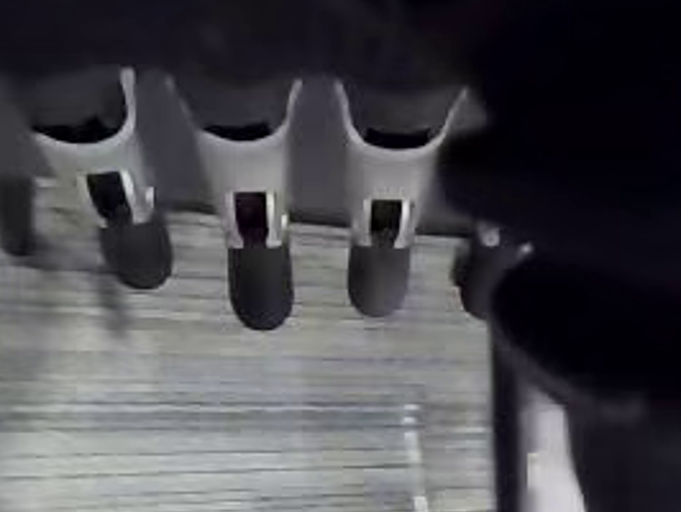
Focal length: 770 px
distance camera to the striped floor at 144,495 (centimeters): 55.5
Euclidean distance the surface at 134,249 to the striped floor at 144,495 (centimeters): 40.8
range the surface at 101,21 to the surface at 300,477 (centimeters): 55.7
the surface at 101,21 distance to camera (centimeters): 8.9
